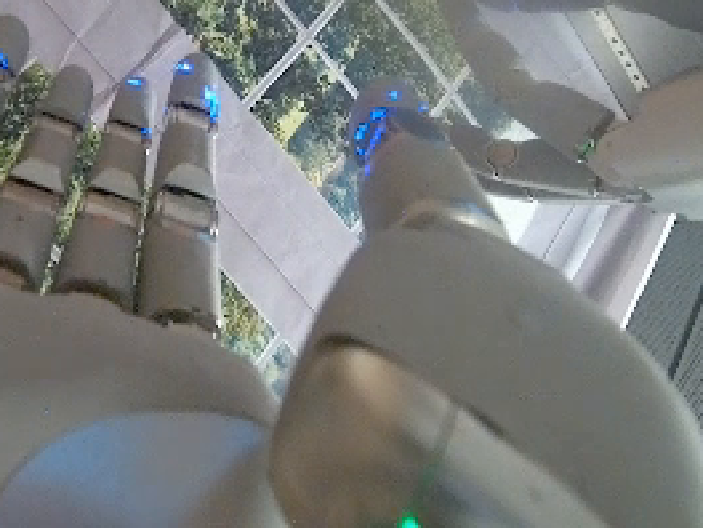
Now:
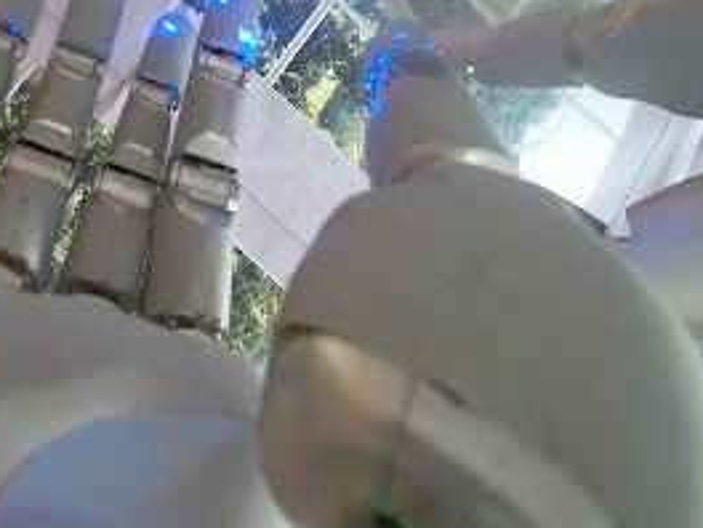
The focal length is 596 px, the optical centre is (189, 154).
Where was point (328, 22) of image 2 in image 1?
[302, 60]
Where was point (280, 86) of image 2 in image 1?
[256, 110]
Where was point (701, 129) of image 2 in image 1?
[609, 199]
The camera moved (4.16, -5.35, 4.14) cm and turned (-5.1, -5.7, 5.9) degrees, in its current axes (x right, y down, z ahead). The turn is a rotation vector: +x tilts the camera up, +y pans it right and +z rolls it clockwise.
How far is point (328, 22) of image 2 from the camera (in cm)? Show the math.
In image 1: (302, 60)
Lens distortion: small, but non-square pixels can throw off triangulation
Depth: about 66.8 cm
